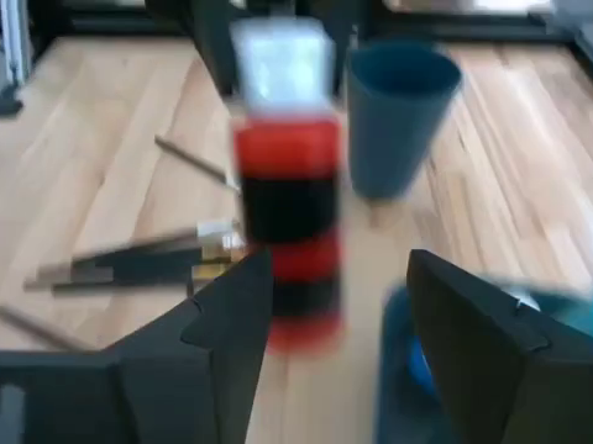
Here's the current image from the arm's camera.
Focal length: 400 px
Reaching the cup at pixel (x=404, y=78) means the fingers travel 6.9 cm right, 5.3 cm up and 26.4 cm forward.
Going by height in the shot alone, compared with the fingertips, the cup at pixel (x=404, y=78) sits higher.
